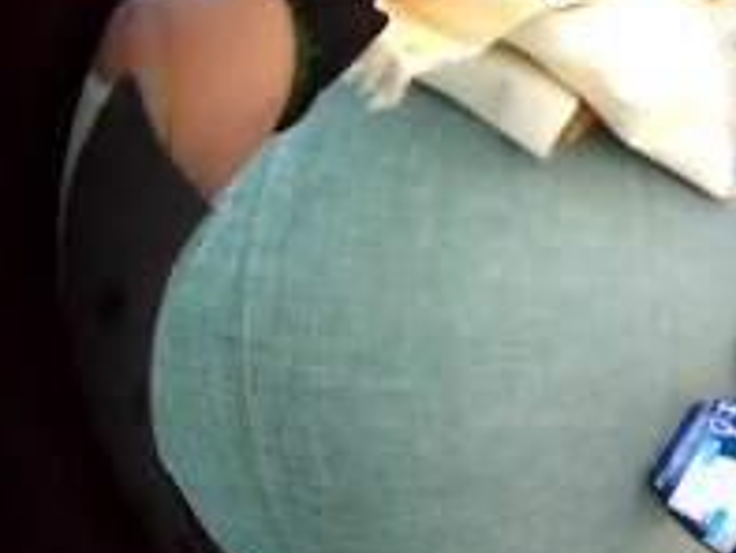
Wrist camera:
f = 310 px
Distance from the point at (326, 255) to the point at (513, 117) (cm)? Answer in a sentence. The segment joining the point at (513, 117) and the point at (326, 255) has a length of 9.6 cm.
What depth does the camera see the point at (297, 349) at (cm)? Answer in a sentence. From the viewpoint of this photo, the point at (297, 349) is 12.2 cm away.
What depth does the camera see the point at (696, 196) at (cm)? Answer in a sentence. As far as I can tell, the point at (696, 196) is 12.5 cm from the camera.
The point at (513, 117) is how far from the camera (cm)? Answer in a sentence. Relative to the camera, the point at (513, 117) sits at a depth of 10.6 cm.
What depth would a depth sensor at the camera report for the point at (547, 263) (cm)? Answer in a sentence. Along the camera's viewing axis, the point at (547, 263) is 12.5 cm out.
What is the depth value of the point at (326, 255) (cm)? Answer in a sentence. In this image, the depth of the point at (326, 255) is roughly 12.5 cm.
